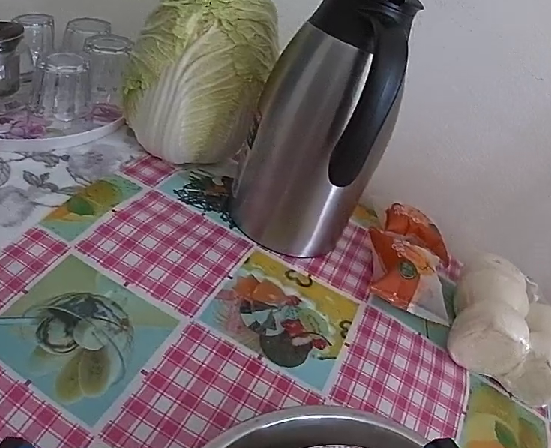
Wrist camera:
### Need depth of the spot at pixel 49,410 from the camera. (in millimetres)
Its depth is about 258 mm.

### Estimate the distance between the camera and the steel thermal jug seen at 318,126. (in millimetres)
Close to 394 mm.

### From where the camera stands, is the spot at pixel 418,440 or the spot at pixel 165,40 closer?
The spot at pixel 418,440 is the nearer one.

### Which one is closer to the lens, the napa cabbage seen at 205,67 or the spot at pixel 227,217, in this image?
I'd say the napa cabbage seen at 205,67.

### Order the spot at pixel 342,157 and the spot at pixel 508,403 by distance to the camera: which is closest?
The spot at pixel 342,157 is closest.

